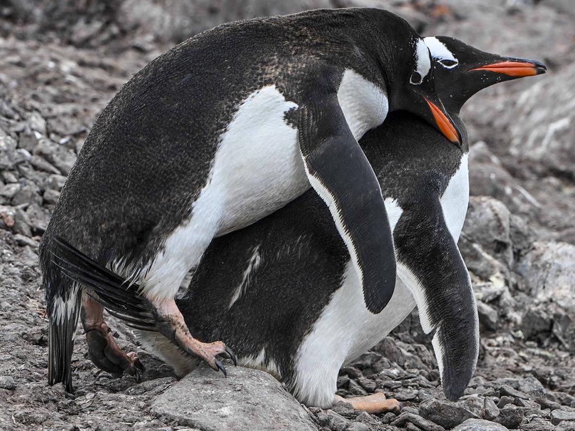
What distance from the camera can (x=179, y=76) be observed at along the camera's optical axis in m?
5.18

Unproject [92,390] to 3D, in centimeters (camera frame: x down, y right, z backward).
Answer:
(52, -58, -509)

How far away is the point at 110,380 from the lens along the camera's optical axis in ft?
17.4

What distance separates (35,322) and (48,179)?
80.6 inches

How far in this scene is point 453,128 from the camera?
6.07 m

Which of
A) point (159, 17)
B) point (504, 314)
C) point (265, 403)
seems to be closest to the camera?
point (265, 403)

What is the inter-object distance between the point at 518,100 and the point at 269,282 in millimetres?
8985

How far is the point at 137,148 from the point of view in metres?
4.95

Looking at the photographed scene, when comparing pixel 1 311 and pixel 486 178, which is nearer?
pixel 1 311

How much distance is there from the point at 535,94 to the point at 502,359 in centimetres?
669

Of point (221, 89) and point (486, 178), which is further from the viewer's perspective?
point (486, 178)

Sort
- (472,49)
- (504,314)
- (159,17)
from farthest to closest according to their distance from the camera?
(159,17) → (504,314) → (472,49)

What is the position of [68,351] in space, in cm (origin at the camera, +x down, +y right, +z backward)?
(39, -63, -492)

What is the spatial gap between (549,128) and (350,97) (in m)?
7.66

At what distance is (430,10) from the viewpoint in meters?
17.5

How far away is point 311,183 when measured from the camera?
5.02 m

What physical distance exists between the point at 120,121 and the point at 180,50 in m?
0.42

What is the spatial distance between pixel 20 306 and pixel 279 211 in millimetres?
1078

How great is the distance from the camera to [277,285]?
540 cm

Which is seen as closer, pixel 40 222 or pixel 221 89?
pixel 221 89

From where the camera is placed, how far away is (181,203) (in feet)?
15.8

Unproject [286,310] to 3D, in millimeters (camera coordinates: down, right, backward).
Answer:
(297, -4, -5375)

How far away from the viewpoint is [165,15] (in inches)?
575
